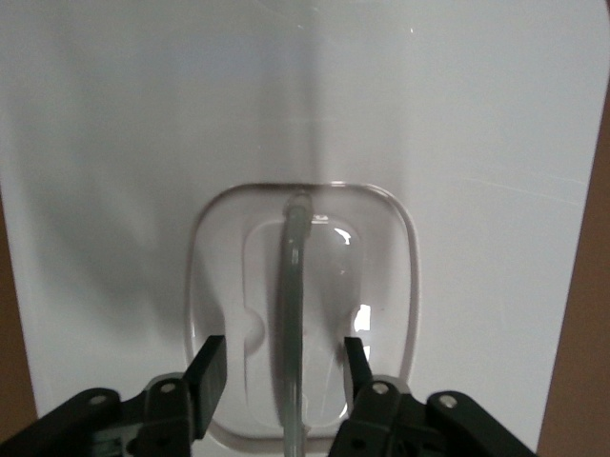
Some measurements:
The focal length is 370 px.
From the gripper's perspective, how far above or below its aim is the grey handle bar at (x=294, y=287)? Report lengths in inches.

up: 1.4 in

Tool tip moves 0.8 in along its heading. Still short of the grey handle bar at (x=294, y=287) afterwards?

no

